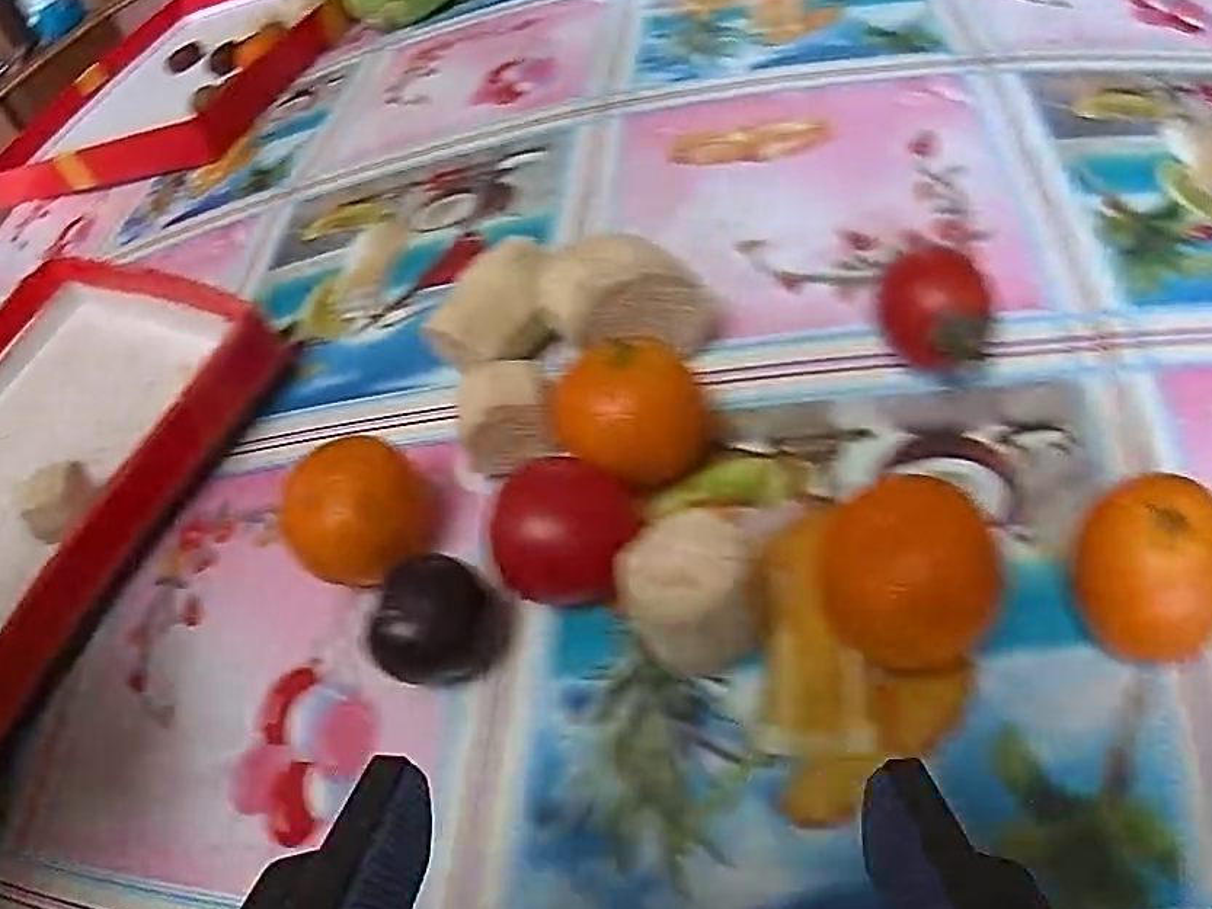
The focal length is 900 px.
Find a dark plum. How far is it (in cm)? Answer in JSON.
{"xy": [437, 620], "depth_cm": 17.9}
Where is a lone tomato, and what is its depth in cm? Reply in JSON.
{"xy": [934, 300], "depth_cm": 18.8}
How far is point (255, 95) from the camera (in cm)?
41.8
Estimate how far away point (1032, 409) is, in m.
0.193
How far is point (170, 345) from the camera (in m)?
0.304
